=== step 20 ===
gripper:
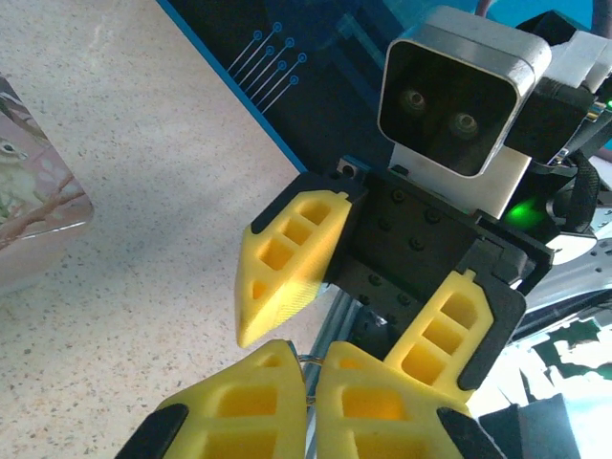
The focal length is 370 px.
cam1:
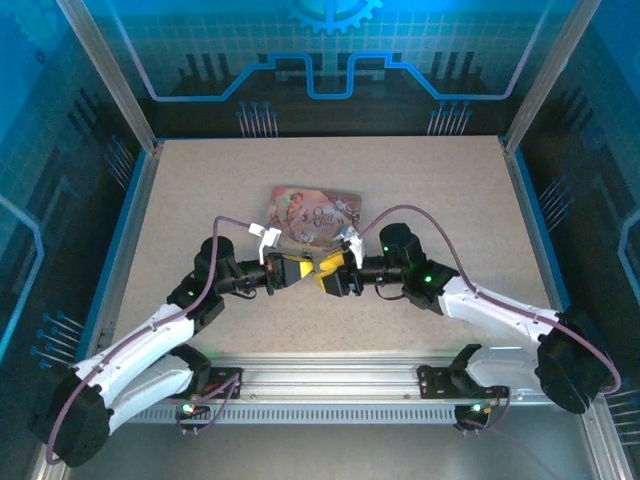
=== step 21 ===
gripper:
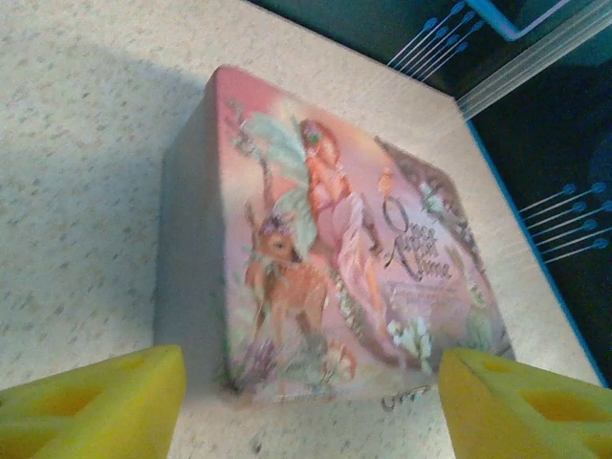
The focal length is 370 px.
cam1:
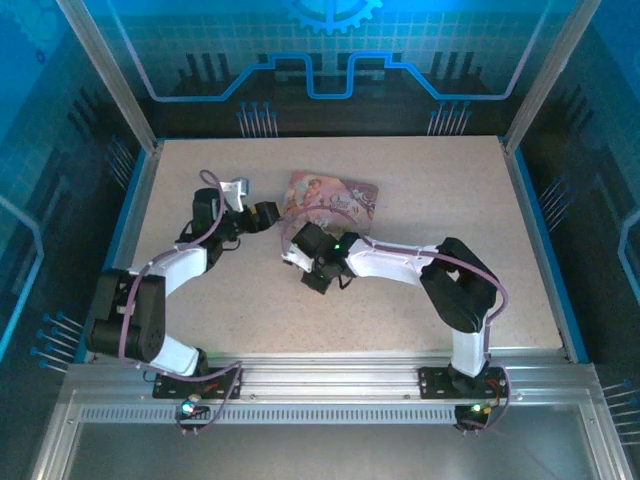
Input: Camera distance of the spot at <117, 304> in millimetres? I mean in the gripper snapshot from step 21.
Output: roughly 201 mm
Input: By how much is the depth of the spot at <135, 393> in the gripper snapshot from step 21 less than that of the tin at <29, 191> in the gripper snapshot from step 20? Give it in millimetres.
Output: 141 mm
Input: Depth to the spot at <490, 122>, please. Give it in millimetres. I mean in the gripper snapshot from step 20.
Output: roughly 114 mm
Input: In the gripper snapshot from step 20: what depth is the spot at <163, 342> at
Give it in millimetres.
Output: roughly 314 mm
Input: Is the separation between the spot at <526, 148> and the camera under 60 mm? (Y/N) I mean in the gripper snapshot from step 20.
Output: N
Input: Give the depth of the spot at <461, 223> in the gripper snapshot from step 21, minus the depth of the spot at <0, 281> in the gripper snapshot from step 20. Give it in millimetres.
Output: 93 mm
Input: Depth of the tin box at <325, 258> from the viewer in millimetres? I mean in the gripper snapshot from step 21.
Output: roughly 193 mm
